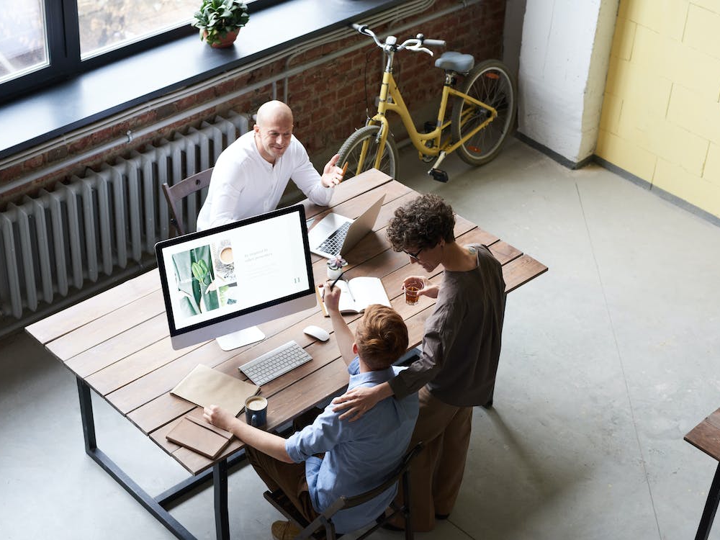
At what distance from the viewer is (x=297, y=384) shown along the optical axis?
12.1 feet

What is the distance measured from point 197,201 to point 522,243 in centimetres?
193

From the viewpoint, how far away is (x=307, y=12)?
5.76 meters

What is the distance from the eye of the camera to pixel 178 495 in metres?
4.27

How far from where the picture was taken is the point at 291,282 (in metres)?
3.73

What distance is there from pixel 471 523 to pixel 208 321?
4.94 ft

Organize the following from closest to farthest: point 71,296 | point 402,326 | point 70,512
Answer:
point 402,326 < point 70,512 < point 71,296

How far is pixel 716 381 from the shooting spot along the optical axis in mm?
4970

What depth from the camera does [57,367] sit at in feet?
16.1

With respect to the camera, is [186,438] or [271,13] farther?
[271,13]

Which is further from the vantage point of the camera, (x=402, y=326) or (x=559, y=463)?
(x=559, y=463)

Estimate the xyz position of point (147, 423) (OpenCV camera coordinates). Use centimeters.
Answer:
(-76, 55, 350)

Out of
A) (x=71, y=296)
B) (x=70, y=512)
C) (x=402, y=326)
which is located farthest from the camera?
(x=71, y=296)

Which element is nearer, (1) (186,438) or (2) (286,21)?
(1) (186,438)

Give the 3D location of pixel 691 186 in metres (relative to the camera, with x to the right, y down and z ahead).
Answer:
(2.07, -0.52, 6.10)

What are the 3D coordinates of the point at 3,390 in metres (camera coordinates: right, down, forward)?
(-1.73, 0.59, 4.76)

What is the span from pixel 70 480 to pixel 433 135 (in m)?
3.09

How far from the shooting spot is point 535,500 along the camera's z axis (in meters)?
4.32

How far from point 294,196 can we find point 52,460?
232cm

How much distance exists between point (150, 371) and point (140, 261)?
183 centimetres

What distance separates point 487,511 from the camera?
14.0 feet

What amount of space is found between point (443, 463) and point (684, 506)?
1.13 metres

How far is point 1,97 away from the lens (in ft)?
15.9
